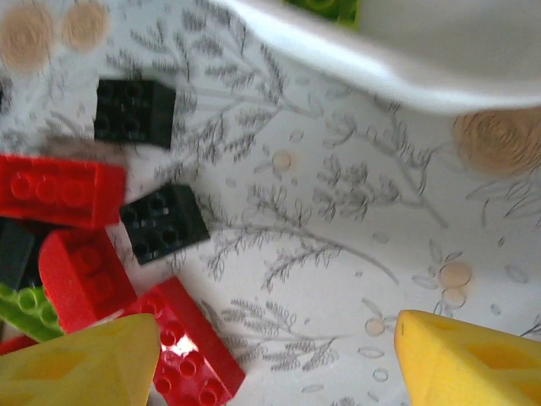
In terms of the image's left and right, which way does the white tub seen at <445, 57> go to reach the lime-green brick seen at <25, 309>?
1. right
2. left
2
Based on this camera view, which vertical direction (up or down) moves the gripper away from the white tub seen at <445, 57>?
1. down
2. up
1
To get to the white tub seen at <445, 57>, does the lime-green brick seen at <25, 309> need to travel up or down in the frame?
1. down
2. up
2
